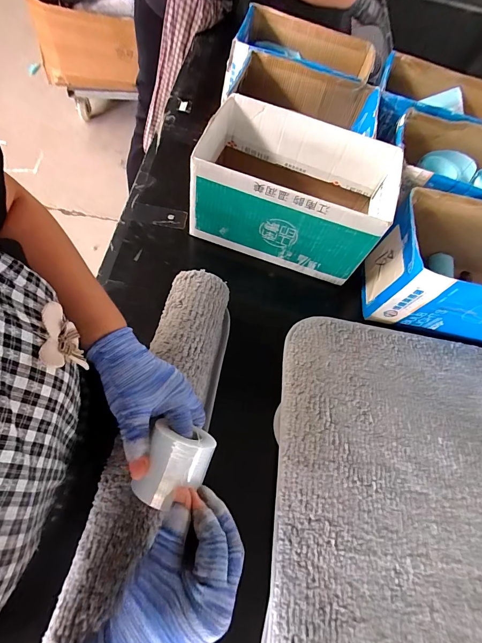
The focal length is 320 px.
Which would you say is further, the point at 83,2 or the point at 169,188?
the point at 83,2

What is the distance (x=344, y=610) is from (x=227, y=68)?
894 mm

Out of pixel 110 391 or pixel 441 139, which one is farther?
pixel 441 139

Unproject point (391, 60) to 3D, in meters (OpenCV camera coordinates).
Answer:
(0.308, -0.535, 0.647)

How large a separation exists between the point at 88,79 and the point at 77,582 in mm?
2230

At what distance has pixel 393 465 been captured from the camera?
429mm

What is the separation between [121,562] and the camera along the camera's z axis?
12.55 inches

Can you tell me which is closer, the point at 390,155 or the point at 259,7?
the point at 390,155

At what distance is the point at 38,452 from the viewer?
221mm

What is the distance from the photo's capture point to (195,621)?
0.238 metres

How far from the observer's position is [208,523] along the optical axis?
0.913 ft

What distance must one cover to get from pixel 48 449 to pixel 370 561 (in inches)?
14.63

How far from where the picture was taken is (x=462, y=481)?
432 millimetres

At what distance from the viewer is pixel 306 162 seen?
55.9 centimetres

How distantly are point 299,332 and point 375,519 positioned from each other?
0.257 metres

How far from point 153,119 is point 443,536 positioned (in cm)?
130.4

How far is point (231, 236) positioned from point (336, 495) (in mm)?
410

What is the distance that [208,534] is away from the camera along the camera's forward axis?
271 millimetres

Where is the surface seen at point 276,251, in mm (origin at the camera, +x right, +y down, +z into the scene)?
(60, -122, 550)

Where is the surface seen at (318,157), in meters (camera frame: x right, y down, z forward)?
(0.133, -0.284, 0.548)

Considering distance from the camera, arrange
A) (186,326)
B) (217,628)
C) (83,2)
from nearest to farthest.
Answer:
(217,628) < (186,326) < (83,2)

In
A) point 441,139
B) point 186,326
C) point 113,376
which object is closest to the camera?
point 113,376

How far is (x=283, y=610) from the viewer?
0.365 metres
